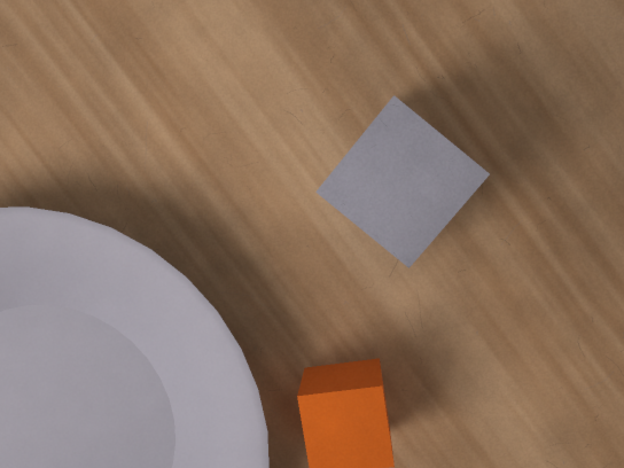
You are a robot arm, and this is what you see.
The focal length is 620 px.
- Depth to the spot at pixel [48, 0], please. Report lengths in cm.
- ~21.7 cm
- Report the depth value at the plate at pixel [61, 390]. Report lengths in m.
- ~0.230 m
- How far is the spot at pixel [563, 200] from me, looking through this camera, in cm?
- ~21.2 cm
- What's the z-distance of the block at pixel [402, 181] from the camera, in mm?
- ~180 mm
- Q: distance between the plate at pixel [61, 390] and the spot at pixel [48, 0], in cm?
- ~14.1 cm
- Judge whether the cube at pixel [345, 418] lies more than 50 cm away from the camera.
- nope
